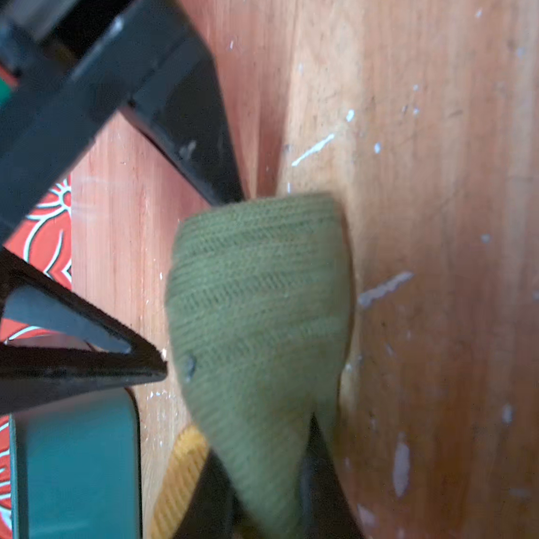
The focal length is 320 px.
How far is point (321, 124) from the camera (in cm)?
11.0
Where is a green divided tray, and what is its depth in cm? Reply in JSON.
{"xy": [74, 440], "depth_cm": 23.5}
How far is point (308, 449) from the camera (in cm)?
7.1
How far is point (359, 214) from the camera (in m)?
0.099
